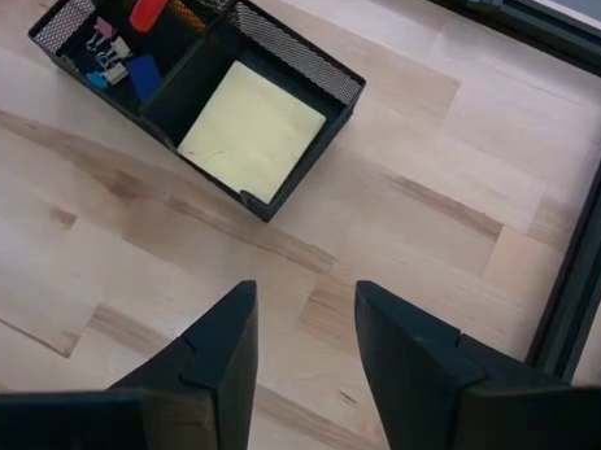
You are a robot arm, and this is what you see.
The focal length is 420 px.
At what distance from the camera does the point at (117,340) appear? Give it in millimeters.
282 mm
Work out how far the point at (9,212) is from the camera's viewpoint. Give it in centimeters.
29.1 cm
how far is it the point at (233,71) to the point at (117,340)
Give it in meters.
0.207 m
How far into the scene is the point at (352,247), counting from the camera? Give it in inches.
12.0 in
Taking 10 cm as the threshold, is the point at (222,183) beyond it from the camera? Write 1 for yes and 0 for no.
1
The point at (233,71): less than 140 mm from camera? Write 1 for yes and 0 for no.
0
